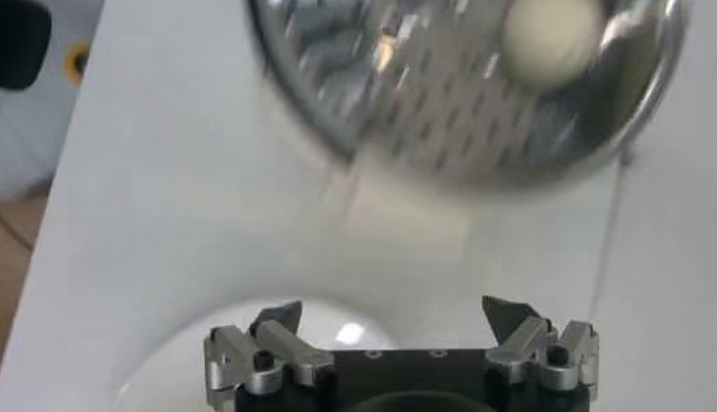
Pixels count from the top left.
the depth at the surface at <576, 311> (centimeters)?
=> 52.4
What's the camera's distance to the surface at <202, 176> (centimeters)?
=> 42.5
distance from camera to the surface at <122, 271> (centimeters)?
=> 40.8
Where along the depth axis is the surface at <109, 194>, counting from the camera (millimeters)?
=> 406
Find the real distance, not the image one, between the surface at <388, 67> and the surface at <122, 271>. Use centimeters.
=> 29.6
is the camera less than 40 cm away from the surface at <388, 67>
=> Yes
